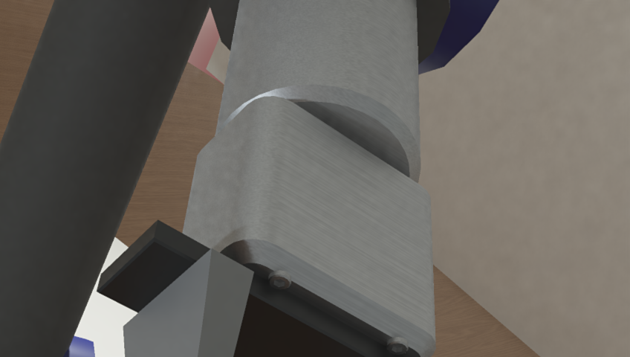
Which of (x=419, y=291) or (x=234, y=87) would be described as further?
(x=234, y=87)

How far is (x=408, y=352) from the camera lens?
24.8cm

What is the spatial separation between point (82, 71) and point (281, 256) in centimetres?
34.6

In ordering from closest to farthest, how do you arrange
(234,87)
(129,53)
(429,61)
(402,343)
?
(402,343), (234,87), (429,61), (129,53)

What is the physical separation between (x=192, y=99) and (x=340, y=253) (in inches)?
193.92

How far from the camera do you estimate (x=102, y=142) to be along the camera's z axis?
56.2 cm

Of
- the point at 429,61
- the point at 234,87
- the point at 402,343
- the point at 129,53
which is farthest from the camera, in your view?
the point at 129,53

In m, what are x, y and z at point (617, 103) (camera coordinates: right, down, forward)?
(1.068, -0.266, 3.781)

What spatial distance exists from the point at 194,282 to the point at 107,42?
35.0 centimetres

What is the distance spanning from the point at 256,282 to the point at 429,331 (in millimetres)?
46

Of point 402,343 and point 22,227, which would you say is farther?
point 22,227

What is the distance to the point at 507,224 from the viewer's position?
13.340 feet

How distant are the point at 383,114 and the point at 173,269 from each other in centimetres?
7.7

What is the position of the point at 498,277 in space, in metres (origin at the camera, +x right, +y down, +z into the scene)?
(0.693, 0.375, 4.053)

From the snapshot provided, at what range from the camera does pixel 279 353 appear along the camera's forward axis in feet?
0.790

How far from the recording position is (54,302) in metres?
0.589

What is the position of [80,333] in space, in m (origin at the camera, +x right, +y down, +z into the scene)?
(-0.220, 0.146, 1.008)

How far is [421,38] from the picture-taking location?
35.0cm

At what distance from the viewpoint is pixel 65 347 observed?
2.025ft

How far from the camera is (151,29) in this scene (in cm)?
54.8

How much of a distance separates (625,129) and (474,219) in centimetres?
73.1

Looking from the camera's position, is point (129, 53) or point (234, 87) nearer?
point (234, 87)

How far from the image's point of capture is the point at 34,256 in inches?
22.60
